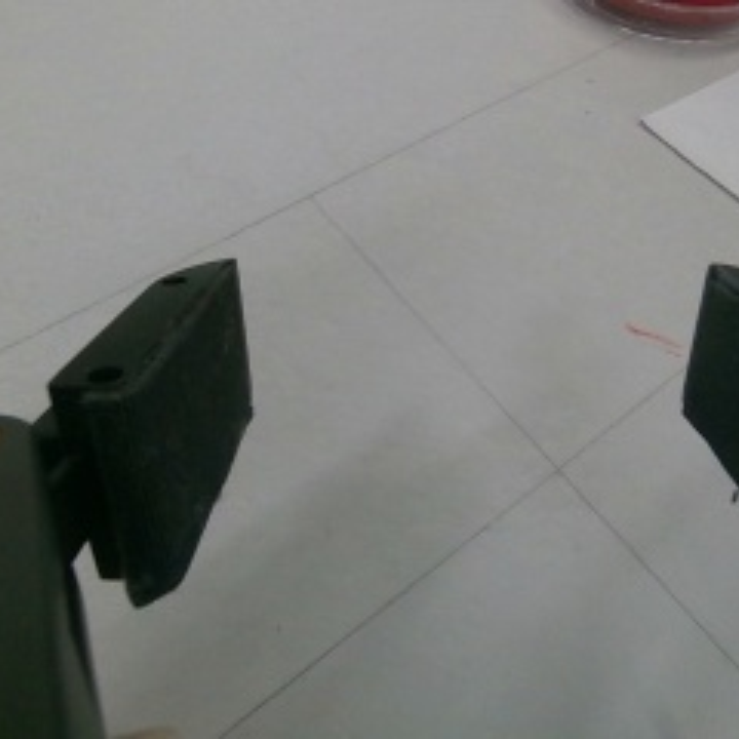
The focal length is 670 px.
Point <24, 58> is 0.00 m above the work surface.
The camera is 0.12 m above the work surface.
